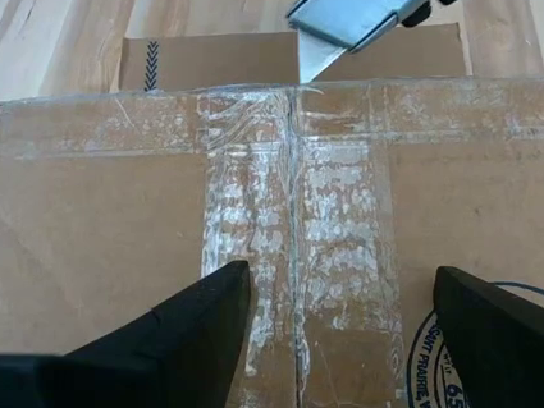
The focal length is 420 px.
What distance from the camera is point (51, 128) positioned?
14.0 cm

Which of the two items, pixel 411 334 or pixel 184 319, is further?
pixel 411 334

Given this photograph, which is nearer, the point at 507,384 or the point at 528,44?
the point at 507,384

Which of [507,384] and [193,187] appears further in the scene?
[193,187]

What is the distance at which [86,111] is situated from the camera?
141mm

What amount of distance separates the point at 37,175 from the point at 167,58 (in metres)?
0.139

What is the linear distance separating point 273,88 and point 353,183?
0.140 feet

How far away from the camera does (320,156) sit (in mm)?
125

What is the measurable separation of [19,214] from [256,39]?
0.170 meters

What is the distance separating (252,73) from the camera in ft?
0.782

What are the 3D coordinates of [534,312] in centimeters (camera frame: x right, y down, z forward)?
(4.9, 2.0, 7.3)

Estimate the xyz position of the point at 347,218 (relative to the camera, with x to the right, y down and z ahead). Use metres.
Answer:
(0.022, 0.004, 0.117)

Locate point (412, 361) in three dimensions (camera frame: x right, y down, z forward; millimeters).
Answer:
(35, 39, 99)

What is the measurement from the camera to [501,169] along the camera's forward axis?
4.70 inches

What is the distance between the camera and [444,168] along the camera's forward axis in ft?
0.397

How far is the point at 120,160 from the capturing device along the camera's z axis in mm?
132

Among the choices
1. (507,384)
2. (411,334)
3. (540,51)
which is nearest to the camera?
(507,384)

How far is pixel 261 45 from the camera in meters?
0.246

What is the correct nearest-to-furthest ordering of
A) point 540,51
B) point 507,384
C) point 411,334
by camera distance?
point 507,384 < point 411,334 < point 540,51

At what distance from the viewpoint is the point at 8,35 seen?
26.7 cm

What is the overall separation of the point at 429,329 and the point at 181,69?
0.661 feet

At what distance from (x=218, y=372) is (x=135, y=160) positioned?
77 mm

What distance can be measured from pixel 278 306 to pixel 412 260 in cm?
3.9
